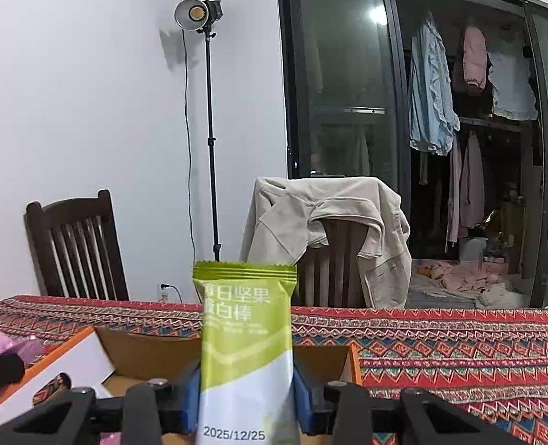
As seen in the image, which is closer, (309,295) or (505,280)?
(309,295)

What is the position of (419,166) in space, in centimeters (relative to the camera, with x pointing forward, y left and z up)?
(290.9, -127.0, 52.6)

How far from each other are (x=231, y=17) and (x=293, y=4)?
1.262 ft

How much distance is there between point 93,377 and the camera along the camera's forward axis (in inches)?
14.26

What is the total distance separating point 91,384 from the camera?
355mm

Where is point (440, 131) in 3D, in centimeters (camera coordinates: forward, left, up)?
(227.7, -118.3, 68.8)

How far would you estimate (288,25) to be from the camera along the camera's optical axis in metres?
1.84

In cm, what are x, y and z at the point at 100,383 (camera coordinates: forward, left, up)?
(36.8, 21.7, -19.5)

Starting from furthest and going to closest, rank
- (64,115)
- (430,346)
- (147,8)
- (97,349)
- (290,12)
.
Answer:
(290,12) → (147,8) → (64,115) → (430,346) → (97,349)

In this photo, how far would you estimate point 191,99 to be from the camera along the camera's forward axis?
5.736 feet

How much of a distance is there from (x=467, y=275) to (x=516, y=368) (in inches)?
121.74

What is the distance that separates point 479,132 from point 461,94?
2.155 ft

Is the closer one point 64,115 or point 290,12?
point 64,115

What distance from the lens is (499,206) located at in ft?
10.60

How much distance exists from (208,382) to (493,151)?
3.79 m

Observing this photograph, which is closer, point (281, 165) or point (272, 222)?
point (272, 222)

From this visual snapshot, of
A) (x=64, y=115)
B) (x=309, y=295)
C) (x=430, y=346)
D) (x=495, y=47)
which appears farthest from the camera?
(x=495, y=47)

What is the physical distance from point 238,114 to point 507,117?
2220 mm

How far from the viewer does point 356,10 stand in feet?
5.99

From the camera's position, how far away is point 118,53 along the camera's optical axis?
1.25 meters

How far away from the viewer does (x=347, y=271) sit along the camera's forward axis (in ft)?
3.82

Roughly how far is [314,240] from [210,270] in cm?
100.1

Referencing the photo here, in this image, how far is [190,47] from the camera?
1.72 meters
